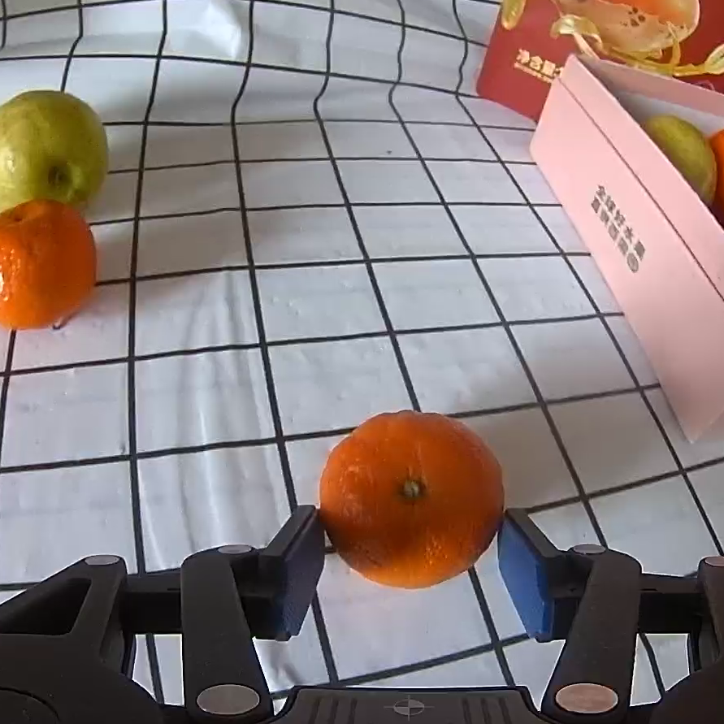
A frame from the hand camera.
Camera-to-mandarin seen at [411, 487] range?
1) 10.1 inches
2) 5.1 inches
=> 2
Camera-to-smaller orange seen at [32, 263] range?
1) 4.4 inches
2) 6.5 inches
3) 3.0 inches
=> 2
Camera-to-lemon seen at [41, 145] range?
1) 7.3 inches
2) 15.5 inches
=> 1
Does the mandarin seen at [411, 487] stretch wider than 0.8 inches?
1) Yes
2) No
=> 1
